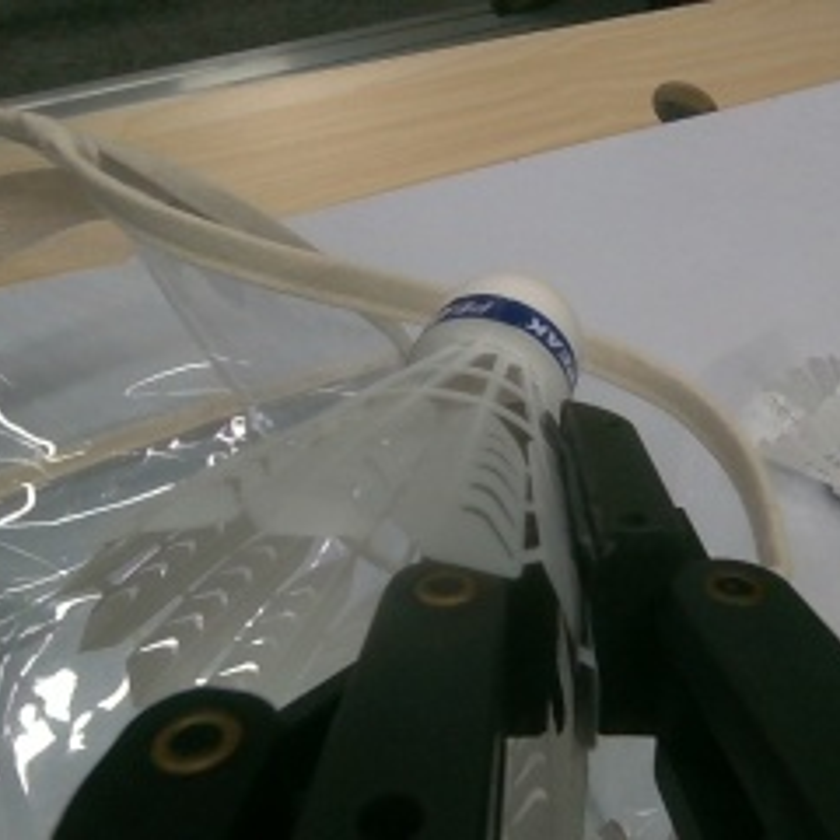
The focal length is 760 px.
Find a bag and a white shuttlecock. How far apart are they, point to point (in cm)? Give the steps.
Bag: pixel (36, 323), depth: about 32.3 cm
White shuttlecock: pixel (803, 421), depth: about 34.6 cm
Gap across the image: about 34.0 cm
Depth gap = 34.6 - 32.3 = 2.3 cm
Total distance = sqrt(gap across the image^2 + depth gap^2) = sqrt(34.0^2 + 2.3^2) = 34.1 cm
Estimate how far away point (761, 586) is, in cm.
7.2
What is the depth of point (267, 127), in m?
0.413
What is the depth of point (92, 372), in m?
0.322
